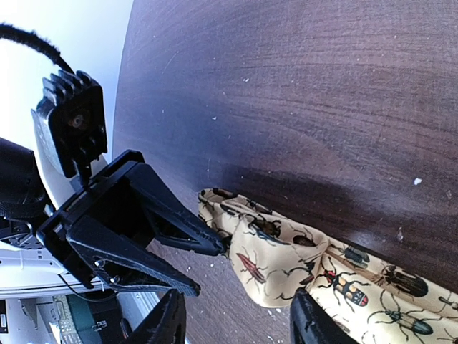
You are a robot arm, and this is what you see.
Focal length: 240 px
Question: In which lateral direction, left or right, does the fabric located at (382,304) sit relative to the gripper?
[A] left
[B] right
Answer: B

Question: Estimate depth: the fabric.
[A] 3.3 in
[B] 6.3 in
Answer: A

